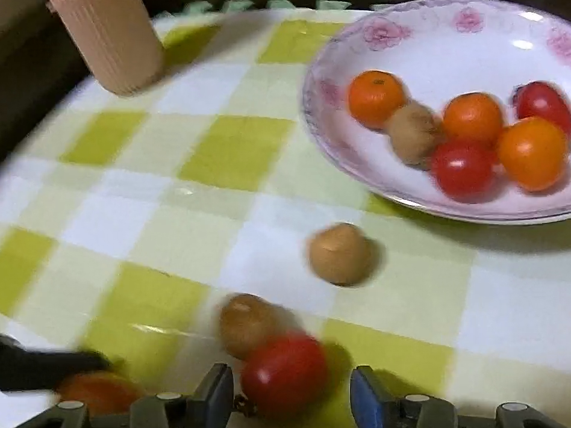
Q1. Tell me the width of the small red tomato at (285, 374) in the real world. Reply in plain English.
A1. The small red tomato at (285, 374): about 0.029 metres.

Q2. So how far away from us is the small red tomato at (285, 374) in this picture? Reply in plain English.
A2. It's about 0.136 metres away.

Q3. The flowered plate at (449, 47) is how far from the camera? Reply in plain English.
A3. Around 0.242 metres.

